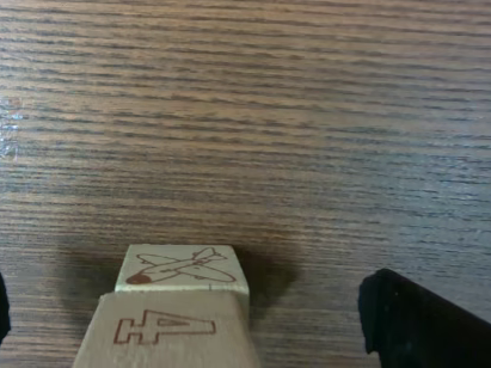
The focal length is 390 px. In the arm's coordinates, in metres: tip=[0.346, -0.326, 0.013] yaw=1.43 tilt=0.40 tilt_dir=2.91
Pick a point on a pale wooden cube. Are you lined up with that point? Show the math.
Pale wooden cube: at (180, 330)
Where the gripper would land: (186, 291)
Error right in the image ≈ -0.002 m
Error up in the image ≈ 0.001 m
Image right, in the arm's axes = (cos(yaw), sin(yaw)) = (cos(1.43), sin(1.43)) = (0.140, 0.990)
Image up, in the arm's axes = (-sin(yaw), cos(yaw)) = (-0.990, 0.140)
Move = error right · image right + error up · image up = -0.002 · (0.140, 0.990) + 0.001 · (-0.990, 0.140) = (-0.001, -0.002) m
New position = tip + move = (0.346, -0.326) + (-0.001, -0.002) = (0.345, -0.328) m
Length of the move = √((-0.001)² + (-0.002)²) = 0.002 m
Lined up (within 0.02 m)? 0.002 < 0.02, so yes
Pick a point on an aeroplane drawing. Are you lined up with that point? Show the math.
Aeroplane drawing: at (167, 267)
Where the gripper would land: (186, 291)
Error right in the image ≈ -0.005 m
Error up in the image ≈ 0.004 m
Image right, in the arm's axes = (cos(yaw), sin(yaw)) = (cos(1.43), sin(1.43)) = (0.140, 0.990)
Image up, in the arm's axes = (-sin(yaw), cos(yaw)) = (-0.990, 0.140)
Move = error right · image right + error up · image up = -0.005 · (0.140, 0.990) + 0.004 · (-0.990, 0.140) = (-0.005, -0.004) m
New position = tip + move = (0.346, -0.326) + (-0.005, -0.004) = (0.341, -0.330) m
Length of the move = √((-0.005)² + (-0.004)²) = 0.006 m
Lined up (within 0.02 m)? 0.006 < 0.02, so yes
